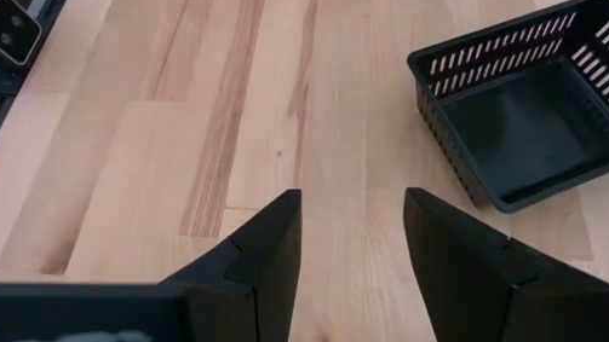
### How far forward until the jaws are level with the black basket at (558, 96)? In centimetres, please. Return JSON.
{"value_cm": 18.2}

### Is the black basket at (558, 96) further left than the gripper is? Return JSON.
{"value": false}

